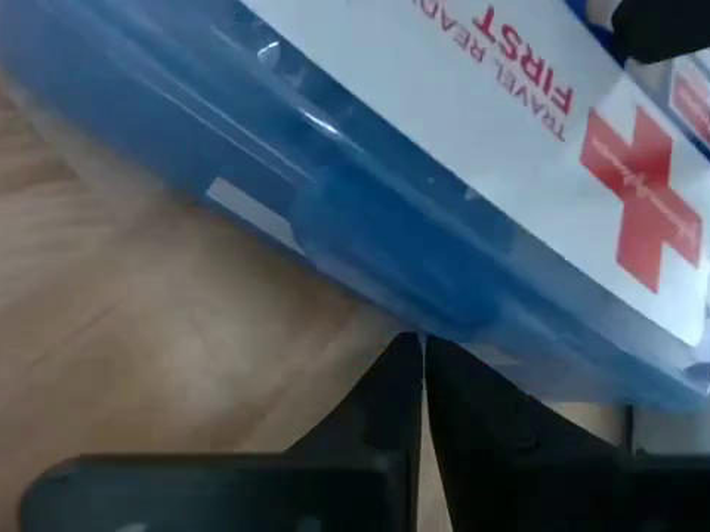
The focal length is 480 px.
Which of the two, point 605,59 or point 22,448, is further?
point 605,59

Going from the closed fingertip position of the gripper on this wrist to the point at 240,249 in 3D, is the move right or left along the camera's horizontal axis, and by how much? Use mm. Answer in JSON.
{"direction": "left", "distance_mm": 39}

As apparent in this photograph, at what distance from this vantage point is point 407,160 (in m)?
0.08

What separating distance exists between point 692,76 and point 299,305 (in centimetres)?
11.7

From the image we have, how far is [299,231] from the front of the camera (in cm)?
9.1

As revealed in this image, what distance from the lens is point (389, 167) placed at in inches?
2.96

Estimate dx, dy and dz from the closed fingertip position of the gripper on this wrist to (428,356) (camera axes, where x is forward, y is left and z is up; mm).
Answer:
(-16, 2, 2)

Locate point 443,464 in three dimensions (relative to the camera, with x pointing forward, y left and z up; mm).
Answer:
(88, -16, -37)

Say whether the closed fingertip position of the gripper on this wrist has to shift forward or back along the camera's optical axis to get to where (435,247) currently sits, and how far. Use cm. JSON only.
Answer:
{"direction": "back", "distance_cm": 2.4}

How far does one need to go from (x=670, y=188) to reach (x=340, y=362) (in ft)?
0.28

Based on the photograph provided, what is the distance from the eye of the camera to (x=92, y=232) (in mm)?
85

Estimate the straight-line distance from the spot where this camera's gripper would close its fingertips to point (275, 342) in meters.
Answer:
0.03

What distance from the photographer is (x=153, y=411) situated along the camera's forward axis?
83 mm

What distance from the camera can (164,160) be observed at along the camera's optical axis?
0.284ft

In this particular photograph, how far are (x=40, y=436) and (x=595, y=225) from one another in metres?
0.10

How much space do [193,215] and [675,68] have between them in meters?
0.12

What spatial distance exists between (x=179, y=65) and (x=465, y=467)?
0.242 ft

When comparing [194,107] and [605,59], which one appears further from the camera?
[605,59]

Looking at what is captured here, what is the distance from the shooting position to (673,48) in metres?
0.10

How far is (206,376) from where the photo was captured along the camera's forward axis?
8.9 centimetres

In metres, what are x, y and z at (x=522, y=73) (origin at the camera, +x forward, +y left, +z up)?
(0.089, -0.032, 0.036)

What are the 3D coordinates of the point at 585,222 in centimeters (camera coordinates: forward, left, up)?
(9.2, -4.6, 0.9)

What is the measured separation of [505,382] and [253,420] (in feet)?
0.16

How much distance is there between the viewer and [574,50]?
0.317 ft
